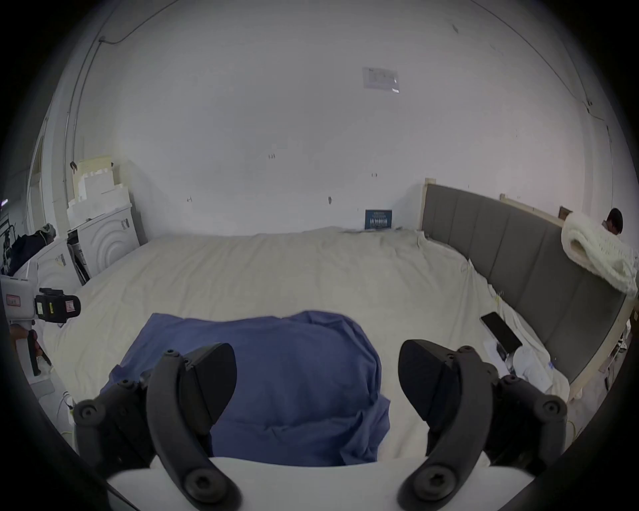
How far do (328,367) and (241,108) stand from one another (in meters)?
1.328

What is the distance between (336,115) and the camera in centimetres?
89.5

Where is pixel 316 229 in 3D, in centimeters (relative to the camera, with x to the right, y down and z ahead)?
(-2.4, -16.5, 115.4)

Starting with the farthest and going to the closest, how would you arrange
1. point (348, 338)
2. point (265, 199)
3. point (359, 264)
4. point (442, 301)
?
point (265, 199) > point (359, 264) > point (442, 301) > point (348, 338)

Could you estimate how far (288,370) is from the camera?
33.4cm

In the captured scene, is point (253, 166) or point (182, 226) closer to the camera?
point (253, 166)

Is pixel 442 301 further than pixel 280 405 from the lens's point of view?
Yes

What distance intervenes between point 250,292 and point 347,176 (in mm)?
855

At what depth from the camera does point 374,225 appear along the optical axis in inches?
46.36

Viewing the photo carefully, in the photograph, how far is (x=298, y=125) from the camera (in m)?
0.923

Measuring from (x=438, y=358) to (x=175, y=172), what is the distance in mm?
1568

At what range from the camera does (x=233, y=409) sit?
0.244m

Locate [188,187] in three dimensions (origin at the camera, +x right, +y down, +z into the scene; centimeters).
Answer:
(-91.4, -48.2, 105.9)

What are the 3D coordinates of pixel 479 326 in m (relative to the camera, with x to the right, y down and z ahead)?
(0.427, 0.189, 0.365)

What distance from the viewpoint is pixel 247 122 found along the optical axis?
2.955 feet

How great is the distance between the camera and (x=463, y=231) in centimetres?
65.0

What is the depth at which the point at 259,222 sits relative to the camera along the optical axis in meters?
1.174

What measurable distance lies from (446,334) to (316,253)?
59.3 centimetres

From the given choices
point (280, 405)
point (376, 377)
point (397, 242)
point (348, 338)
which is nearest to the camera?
point (280, 405)

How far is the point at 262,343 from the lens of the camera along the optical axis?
0.393 meters

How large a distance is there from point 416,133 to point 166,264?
1.586 m

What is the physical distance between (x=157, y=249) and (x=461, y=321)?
1.534 m

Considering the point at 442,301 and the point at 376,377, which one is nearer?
the point at 376,377
